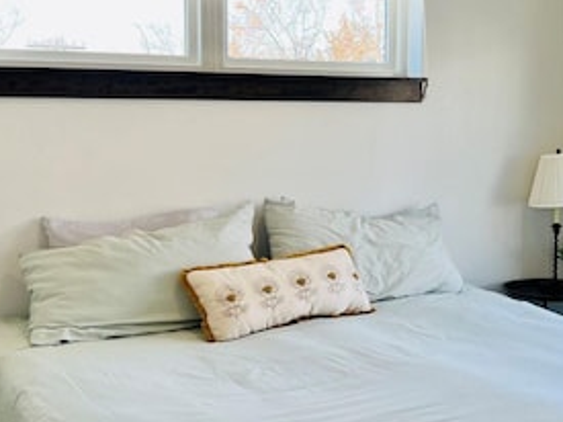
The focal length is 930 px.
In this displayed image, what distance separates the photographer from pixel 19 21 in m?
3.30

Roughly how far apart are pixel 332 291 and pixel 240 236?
0.39 m

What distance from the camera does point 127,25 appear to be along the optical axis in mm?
3444

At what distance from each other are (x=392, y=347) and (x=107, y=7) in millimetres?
1612

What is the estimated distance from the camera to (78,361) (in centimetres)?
272

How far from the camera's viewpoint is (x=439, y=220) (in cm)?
378

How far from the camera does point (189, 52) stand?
3528 millimetres

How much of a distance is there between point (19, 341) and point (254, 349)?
2.41 feet

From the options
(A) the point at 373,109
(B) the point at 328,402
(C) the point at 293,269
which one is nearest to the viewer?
(B) the point at 328,402

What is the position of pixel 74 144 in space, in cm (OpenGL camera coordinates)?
(-70, 23, -329)

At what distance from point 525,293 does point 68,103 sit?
2005mm

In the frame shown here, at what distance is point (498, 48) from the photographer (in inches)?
157

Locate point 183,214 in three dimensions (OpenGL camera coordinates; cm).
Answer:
(-35, -1, -341)

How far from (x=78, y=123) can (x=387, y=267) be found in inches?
47.8

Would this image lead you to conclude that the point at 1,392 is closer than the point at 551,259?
Yes

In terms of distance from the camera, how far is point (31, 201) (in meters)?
3.26

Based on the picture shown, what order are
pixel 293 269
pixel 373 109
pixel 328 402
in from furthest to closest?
pixel 373 109, pixel 293 269, pixel 328 402

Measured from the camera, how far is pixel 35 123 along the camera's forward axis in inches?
127

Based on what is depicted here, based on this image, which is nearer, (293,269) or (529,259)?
(293,269)

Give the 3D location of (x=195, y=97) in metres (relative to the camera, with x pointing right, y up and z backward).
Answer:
(-0.31, 0.42, -3.44)

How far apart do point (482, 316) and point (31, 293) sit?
1.48 meters

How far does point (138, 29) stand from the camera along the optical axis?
346 centimetres

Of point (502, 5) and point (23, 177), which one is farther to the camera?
point (502, 5)
